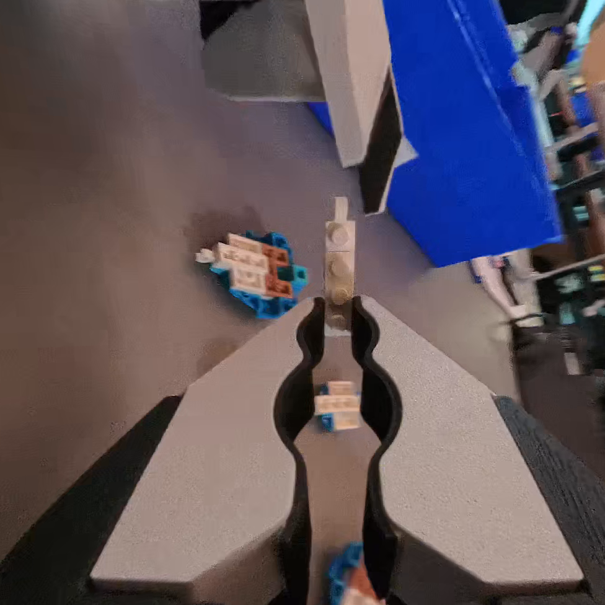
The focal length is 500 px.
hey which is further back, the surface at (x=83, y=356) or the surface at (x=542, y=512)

The surface at (x=83, y=356)

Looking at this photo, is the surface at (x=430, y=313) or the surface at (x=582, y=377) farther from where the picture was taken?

The surface at (x=582, y=377)

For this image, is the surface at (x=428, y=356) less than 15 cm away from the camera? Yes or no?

Yes

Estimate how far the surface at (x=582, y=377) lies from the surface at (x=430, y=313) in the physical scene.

About 35.1 cm

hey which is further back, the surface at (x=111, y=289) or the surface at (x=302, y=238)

The surface at (x=302, y=238)

